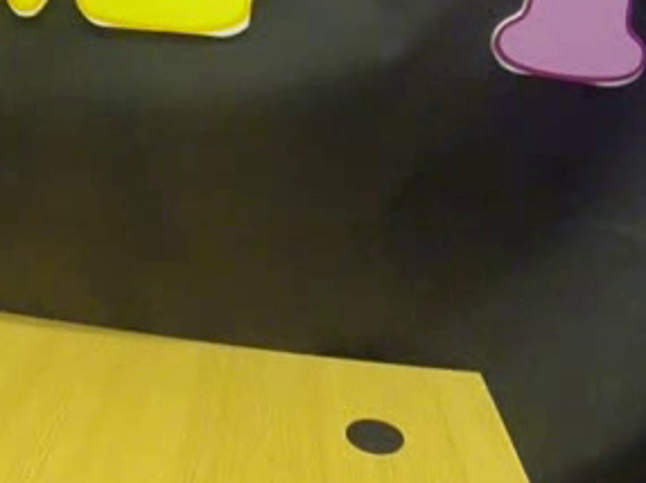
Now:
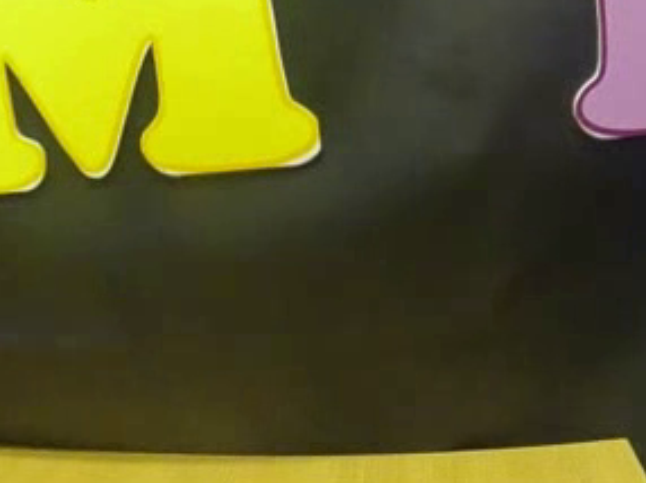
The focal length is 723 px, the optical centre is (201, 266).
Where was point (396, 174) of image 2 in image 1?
[313, 65]
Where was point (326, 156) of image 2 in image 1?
[251, 34]
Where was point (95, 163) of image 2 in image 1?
[27, 3]
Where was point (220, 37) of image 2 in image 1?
out of view
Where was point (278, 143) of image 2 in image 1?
[210, 13]
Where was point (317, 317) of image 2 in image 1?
[204, 193]
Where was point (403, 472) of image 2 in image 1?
[257, 365]
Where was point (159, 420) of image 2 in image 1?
[25, 281]
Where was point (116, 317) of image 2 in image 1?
[6, 166]
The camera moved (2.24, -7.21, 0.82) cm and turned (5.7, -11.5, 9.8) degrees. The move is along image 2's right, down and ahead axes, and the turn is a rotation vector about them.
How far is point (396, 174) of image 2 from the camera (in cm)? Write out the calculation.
Match in image 1: (313, 65)
Lens distortion: too large to triangulate
Depth ≈ 56.8 cm
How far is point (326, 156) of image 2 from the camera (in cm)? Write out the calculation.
Match in image 1: (251, 34)
Lens distortion: too large to triangulate
Depth ≈ 57.6 cm
